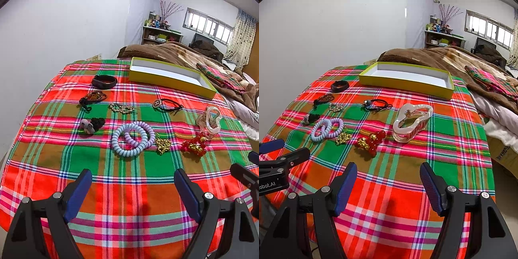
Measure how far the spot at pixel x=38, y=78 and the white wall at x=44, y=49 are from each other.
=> Just about 21.4 cm.
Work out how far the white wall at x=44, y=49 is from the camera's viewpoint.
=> About 56.9 cm from the camera.
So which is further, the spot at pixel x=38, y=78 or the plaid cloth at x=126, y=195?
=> The spot at pixel x=38, y=78, I'd say.
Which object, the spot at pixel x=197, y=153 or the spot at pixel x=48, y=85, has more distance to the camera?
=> The spot at pixel x=48, y=85 is further away.
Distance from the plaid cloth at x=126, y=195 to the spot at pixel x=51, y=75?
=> About 99.9 cm, straight-line.
